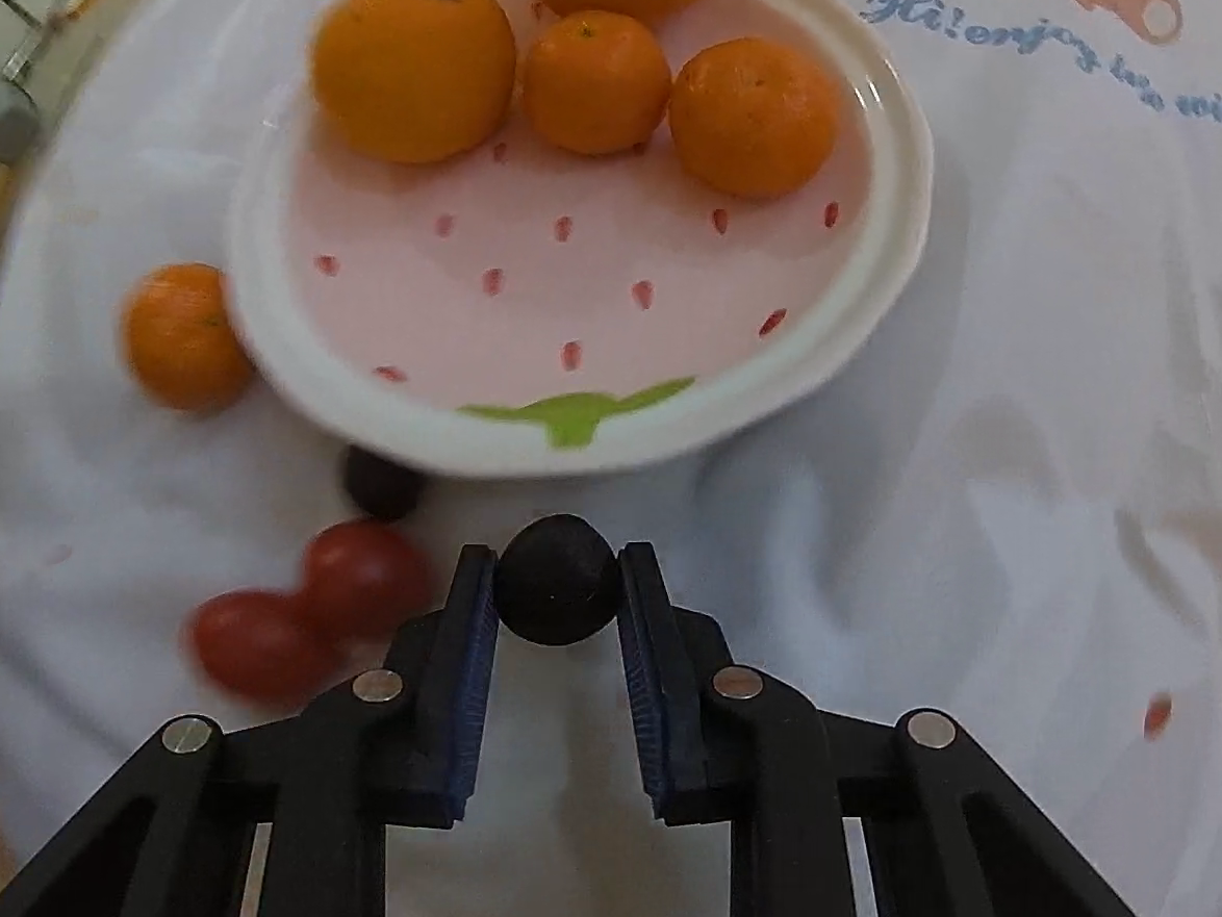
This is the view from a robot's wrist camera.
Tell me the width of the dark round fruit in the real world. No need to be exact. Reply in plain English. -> Something like 1 inch.
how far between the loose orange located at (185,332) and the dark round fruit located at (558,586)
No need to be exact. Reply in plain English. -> Estimated: 5 inches.
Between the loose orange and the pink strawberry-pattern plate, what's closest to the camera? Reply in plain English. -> The pink strawberry-pattern plate, by the look of it.
